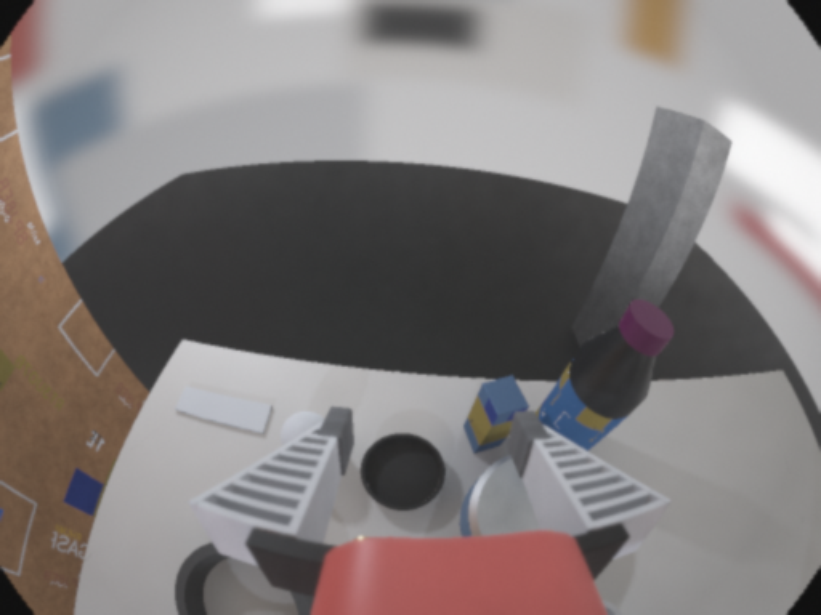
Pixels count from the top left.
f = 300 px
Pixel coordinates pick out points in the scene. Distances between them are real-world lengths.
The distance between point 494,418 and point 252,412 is 19 cm.
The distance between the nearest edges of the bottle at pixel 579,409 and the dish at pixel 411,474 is 7 cm.
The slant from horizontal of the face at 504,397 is 0°.
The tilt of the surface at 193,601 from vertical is 1°.
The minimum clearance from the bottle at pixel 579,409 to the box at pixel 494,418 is 2 cm.
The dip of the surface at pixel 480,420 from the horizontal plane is 90°.
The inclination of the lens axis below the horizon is 42°.
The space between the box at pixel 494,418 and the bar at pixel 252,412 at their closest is 16 cm.
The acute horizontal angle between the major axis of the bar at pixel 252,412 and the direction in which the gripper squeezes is 1°.
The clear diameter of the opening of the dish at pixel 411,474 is 5 cm.
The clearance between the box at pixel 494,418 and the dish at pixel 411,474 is 3 cm.
